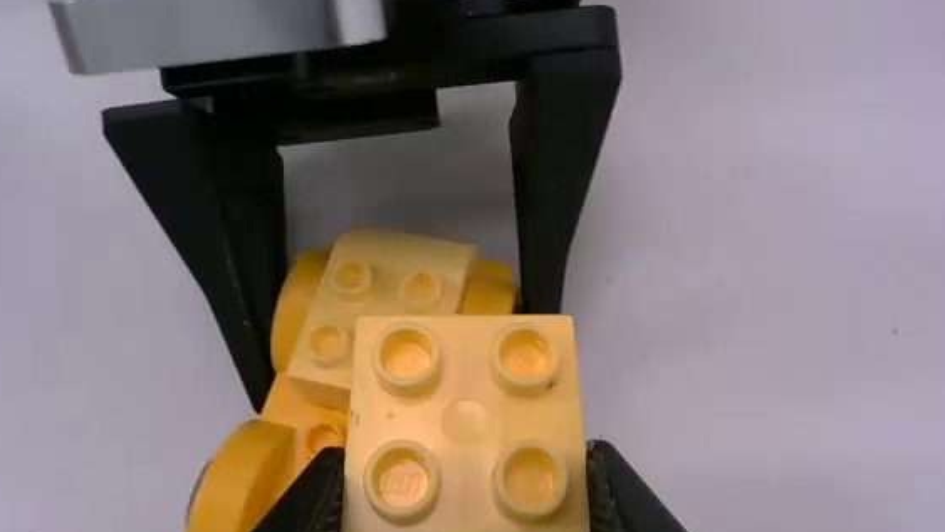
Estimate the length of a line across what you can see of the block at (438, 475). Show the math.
Physical size ≈ 3.2 cm
Opposite edges: (344, 475), (584, 475)
Size in pixels = 584 - 344 = 240 px
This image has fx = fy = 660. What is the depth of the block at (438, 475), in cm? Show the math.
Depth = focal length × physical size / size in pixels = 660 × 3.2 / 240 = 8.8 cm
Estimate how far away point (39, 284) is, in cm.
20.0
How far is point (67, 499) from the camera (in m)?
0.166
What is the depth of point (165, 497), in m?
0.165
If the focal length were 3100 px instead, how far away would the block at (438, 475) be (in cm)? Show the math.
Depth = focal length × physical size / size in pixels = 3100 × 3.2 / 240 = 41.3 cm
